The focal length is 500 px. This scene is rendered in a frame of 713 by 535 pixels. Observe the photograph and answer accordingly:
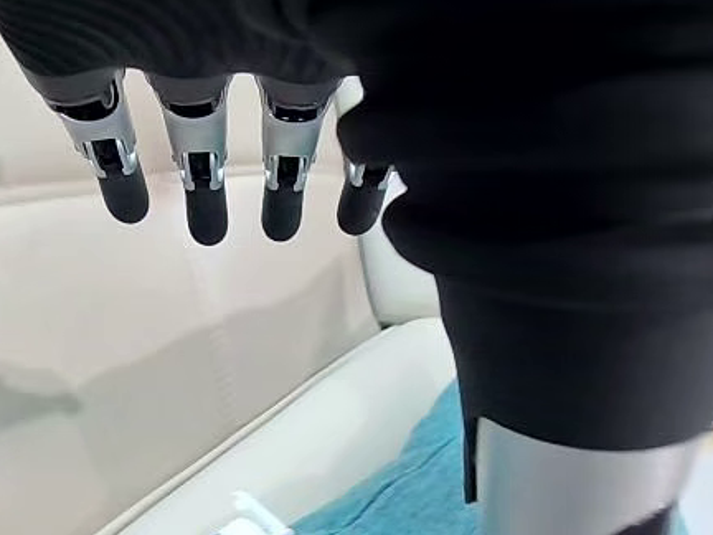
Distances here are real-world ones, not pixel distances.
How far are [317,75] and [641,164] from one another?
0.056m

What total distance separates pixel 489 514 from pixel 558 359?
3.6 centimetres

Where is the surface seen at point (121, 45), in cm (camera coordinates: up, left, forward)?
(3.5, 3.7, 7.8)

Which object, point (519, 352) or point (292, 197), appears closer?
point (519, 352)

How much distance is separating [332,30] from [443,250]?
0.029 metres

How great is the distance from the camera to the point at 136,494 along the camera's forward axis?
0.837 ft

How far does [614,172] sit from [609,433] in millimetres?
32

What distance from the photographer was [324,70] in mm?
87

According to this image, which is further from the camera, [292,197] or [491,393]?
[292,197]

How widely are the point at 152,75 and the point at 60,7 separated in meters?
0.024

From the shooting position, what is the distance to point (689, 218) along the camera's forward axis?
53mm

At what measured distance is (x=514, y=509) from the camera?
0.251ft

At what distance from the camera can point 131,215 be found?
162 millimetres

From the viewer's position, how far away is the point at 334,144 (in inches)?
18.59

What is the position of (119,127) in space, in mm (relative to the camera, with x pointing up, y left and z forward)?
(37, 63, 130)

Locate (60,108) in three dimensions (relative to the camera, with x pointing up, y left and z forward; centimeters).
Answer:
(3.5, 6.5, 10.6)

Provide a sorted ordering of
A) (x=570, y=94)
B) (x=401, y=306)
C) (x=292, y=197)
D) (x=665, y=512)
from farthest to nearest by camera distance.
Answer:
(x=401, y=306)
(x=292, y=197)
(x=665, y=512)
(x=570, y=94)

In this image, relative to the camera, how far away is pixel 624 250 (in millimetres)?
52

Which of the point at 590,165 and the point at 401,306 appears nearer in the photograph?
the point at 590,165

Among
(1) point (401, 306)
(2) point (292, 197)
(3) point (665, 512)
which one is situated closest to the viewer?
(3) point (665, 512)

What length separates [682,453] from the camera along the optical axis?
0.067 meters

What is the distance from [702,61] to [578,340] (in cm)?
2.9

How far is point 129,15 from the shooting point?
0.232 ft
